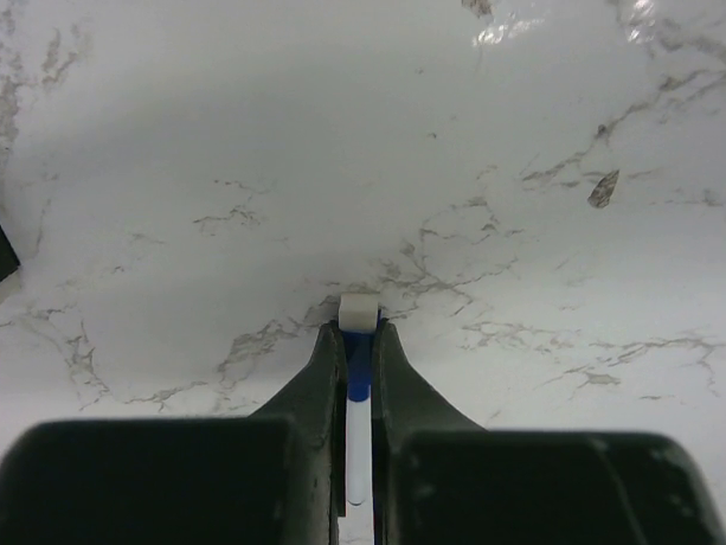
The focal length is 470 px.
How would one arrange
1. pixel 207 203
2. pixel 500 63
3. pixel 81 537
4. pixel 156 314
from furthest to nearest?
pixel 156 314, pixel 207 203, pixel 500 63, pixel 81 537

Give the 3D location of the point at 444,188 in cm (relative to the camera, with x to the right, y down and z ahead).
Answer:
(2.2, -2.2, 12.3)

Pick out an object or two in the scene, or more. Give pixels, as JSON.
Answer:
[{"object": "blue-tipped marker", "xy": [358, 366]}]

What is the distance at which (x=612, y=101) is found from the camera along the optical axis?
10.7 centimetres

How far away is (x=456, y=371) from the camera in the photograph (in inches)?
6.32

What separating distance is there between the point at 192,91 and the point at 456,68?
63 millimetres

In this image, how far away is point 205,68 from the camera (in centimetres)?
10.9

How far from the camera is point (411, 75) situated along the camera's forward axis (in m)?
0.107

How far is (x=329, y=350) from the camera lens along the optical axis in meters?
0.116

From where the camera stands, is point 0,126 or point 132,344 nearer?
point 0,126

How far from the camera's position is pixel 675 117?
108 mm

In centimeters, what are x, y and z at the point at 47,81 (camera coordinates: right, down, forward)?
(-7.7, -4.7, 11.3)

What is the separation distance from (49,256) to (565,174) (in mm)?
153

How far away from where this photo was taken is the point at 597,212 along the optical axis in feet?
0.405

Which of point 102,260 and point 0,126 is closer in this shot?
point 0,126

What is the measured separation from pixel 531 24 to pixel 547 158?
0.032 metres

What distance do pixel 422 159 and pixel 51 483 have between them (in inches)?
4.08

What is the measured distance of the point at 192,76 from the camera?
110mm
